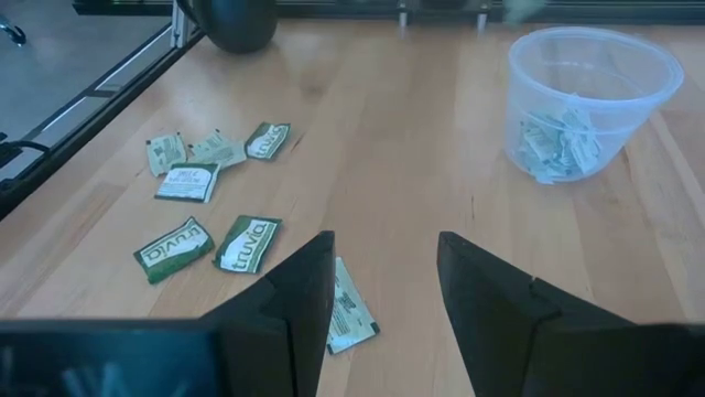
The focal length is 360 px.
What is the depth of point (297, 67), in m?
0.45
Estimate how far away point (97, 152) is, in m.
0.37
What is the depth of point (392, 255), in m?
0.26
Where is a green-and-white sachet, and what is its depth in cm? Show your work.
Position in the image: (253, 231)
Edges: (232, 271), (259, 217)
Size in pixels = √((259 - 232)² + (271 - 217)²) = 60 px
Actual size ≈ 4.7 cm
Depth = focal length · actual size / size in pixels = 360 · 4.7 / 60 = 28.2 cm
